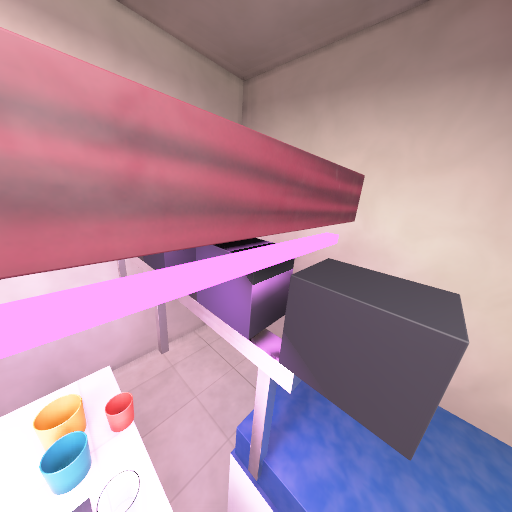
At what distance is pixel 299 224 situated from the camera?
1.083ft

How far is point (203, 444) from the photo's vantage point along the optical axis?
1278mm

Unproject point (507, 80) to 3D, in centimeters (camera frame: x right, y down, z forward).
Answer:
(117.1, -81.7, 91.7)

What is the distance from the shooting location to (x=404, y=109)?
1174 millimetres

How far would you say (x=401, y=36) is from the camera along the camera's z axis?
1.128 metres

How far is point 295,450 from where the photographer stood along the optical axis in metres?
0.551

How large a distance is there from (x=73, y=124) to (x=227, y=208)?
125 mm

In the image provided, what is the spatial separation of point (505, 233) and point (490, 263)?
0.536 ft

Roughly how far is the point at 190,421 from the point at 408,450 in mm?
1651

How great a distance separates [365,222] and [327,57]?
1.201 metres

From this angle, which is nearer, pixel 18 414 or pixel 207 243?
pixel 207 243

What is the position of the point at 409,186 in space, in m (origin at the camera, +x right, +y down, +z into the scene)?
(0.951, -0.431, 1.221)

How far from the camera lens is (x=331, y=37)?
1321mm

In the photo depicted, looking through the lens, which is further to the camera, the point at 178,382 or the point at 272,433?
the point at 178,382

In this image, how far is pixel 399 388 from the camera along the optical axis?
0.209 metres

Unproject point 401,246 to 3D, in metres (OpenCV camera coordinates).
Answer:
(0.962, -0.063, 1.302)

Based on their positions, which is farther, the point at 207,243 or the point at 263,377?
the point at 263,377

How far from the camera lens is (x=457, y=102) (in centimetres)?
103.1

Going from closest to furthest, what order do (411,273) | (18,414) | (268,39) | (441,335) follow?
(441,335)
(18,414)
(411,273)
(268,39)

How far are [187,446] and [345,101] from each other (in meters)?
2.532

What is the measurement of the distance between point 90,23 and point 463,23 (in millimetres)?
1982

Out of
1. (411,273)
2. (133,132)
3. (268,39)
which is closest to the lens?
(133,132)

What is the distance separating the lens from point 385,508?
0.459 m
